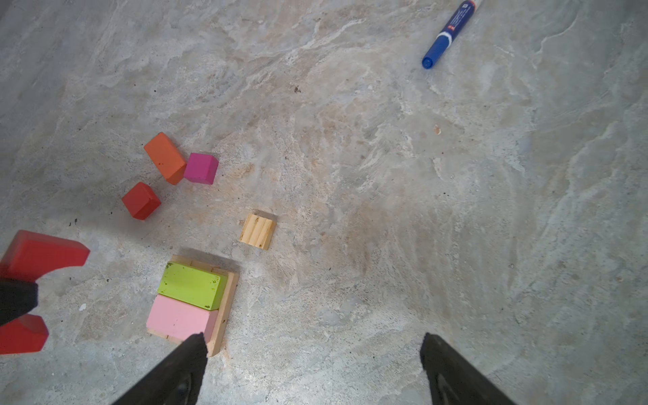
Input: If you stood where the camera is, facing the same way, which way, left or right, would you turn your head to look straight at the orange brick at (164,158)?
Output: Left.
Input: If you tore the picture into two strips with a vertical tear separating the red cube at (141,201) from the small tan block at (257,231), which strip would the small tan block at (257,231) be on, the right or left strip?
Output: Right.
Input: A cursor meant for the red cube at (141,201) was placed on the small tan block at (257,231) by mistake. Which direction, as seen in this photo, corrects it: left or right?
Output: Left.
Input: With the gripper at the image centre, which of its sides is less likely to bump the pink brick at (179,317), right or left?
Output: Right.
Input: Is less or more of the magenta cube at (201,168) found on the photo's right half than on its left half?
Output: Less.
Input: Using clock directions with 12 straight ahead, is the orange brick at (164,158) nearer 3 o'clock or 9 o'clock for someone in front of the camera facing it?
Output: 3 o'clock.
